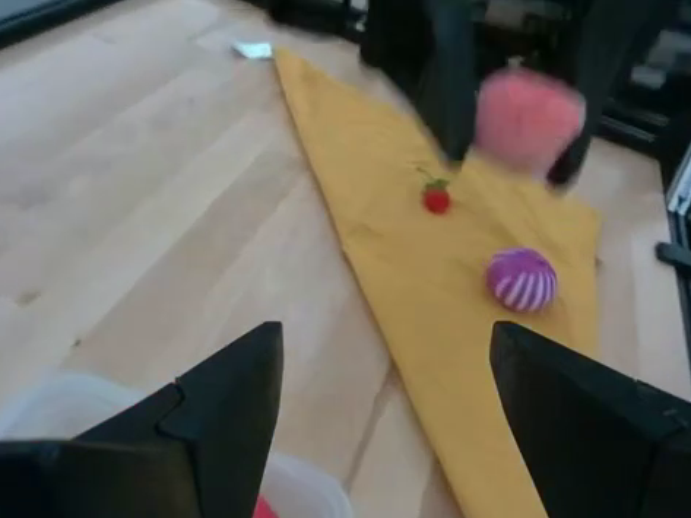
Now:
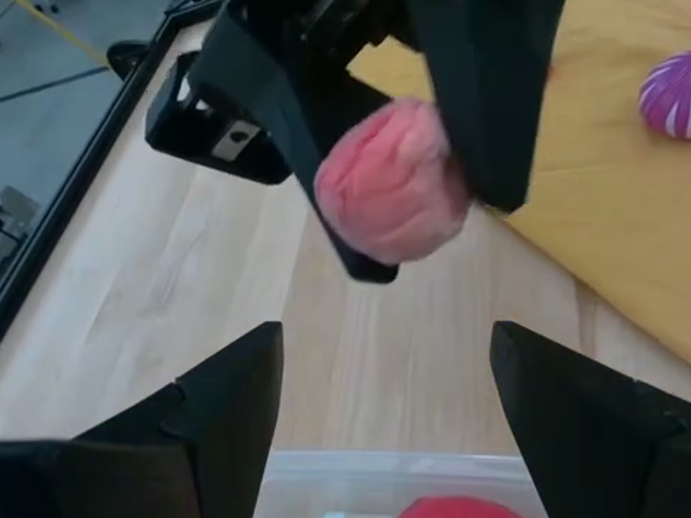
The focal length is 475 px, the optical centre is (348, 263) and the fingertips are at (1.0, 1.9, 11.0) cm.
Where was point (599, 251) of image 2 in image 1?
[416, 350]
